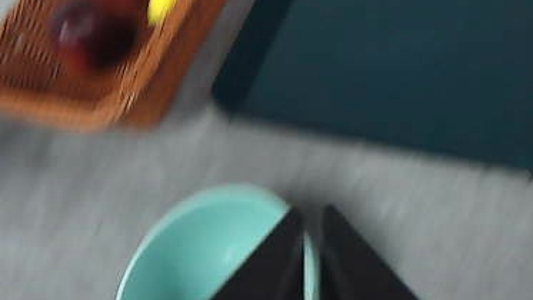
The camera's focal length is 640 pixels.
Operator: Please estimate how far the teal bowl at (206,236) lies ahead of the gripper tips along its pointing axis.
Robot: 22.4 cm
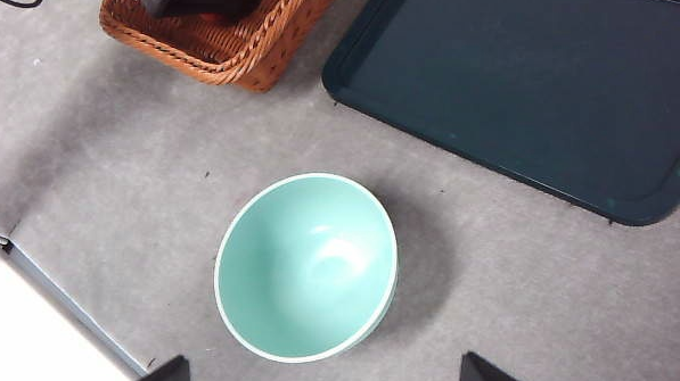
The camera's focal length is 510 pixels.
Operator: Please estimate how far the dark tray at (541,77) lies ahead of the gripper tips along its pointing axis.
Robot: 26.4 cm
